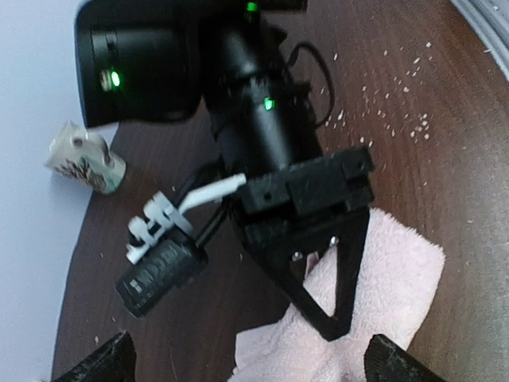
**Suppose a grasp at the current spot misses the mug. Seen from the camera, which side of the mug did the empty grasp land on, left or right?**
right

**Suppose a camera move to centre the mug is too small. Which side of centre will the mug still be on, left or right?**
left

